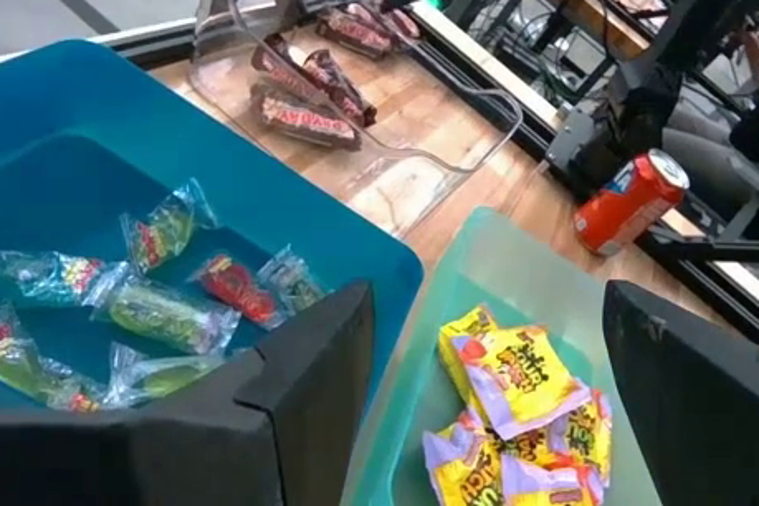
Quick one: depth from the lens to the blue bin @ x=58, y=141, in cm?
The depth is 33.6 centimeters.
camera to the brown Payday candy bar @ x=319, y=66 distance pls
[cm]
49.9 centimeters, roughly.
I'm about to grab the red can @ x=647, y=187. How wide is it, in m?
Close to 0.061 meters.
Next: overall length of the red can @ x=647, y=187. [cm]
close to 12.9 centimeters
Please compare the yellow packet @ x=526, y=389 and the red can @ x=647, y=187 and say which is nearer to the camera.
The yellow packet is closer to the camera.
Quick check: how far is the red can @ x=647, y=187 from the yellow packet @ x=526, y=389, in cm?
It comes to 27.1 centimeters.
